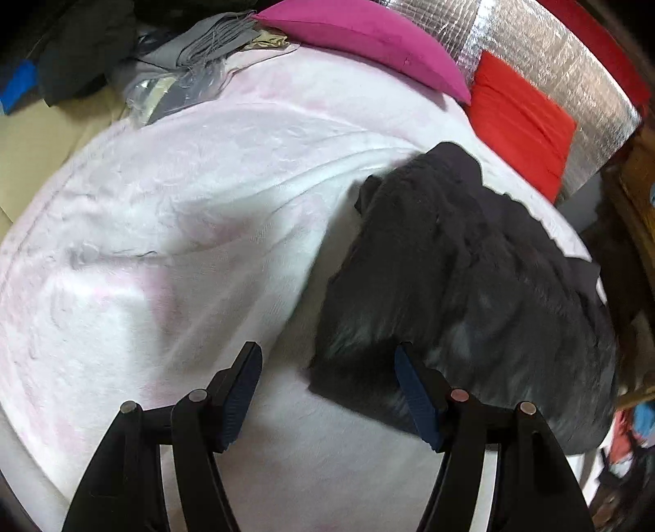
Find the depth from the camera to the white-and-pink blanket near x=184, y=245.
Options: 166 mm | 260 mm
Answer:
166 mm
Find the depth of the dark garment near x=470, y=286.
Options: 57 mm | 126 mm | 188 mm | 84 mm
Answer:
126 mm
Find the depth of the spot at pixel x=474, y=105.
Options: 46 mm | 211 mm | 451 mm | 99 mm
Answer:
451 mm
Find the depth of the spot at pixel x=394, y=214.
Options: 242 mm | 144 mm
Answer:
144 mm
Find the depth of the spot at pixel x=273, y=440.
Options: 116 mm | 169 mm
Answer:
116 mm
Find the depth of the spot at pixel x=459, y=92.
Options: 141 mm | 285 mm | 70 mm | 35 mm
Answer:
285 mm
